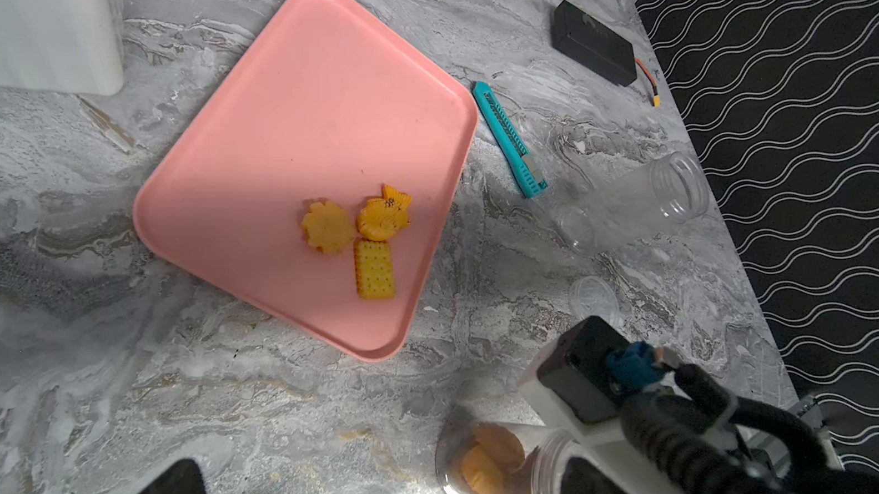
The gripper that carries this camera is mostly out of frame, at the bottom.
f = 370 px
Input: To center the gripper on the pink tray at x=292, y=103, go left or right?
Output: Left.
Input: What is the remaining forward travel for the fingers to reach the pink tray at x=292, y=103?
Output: That'd be 298 mm.
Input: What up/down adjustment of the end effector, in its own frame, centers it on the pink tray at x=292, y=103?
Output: Go 65 mm up.
